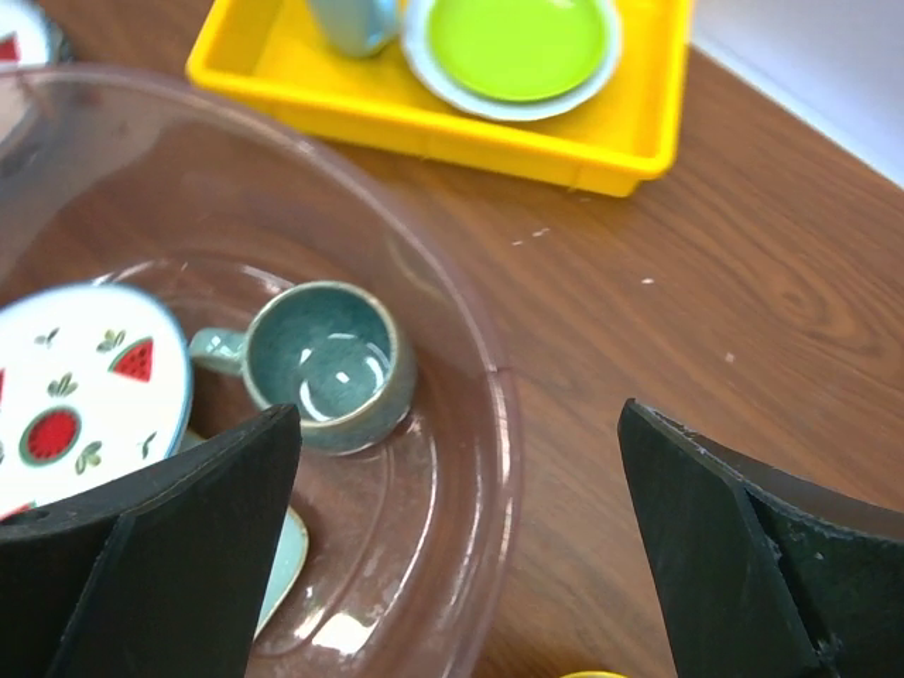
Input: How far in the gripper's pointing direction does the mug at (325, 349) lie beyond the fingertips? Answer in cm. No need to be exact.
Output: approximately 17cm
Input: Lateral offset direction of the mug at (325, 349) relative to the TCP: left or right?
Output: left
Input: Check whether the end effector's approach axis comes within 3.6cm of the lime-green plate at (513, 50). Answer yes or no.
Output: no
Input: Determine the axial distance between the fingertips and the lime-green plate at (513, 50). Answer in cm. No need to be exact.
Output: approximately 40cm
